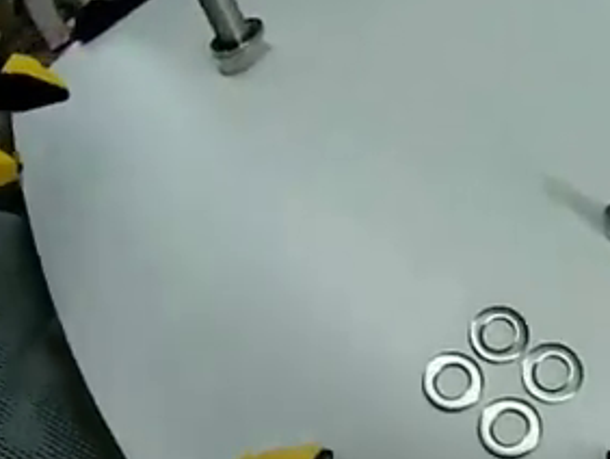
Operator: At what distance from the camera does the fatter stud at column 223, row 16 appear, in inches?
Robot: 9.8 in.
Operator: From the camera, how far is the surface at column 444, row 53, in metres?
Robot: 0.217 m.
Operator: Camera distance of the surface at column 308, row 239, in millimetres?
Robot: 185 mm.
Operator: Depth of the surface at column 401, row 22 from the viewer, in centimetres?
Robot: 24.4 cm.
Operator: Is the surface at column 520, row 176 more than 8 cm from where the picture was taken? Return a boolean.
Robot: True
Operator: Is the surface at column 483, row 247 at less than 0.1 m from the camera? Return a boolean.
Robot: False
